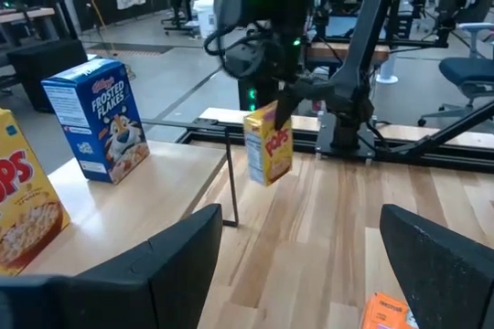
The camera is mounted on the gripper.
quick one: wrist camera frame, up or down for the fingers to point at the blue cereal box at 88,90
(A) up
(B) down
(A)
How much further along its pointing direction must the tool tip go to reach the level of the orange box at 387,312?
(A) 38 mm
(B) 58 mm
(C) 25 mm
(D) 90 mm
(D)
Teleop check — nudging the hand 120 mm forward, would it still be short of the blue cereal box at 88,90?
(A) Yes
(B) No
(A)
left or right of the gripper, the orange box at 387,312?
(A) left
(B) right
(B)
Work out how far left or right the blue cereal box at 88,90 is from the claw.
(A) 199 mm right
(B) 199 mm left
(B)
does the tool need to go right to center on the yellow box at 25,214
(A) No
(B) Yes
(A)
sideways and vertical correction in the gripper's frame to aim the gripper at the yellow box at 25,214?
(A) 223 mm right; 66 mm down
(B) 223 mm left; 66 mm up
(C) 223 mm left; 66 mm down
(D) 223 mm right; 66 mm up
(C)
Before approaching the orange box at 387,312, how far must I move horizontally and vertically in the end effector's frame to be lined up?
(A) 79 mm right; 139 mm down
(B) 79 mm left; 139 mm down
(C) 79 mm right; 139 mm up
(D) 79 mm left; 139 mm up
(A)
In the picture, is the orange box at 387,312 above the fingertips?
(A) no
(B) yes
(A)
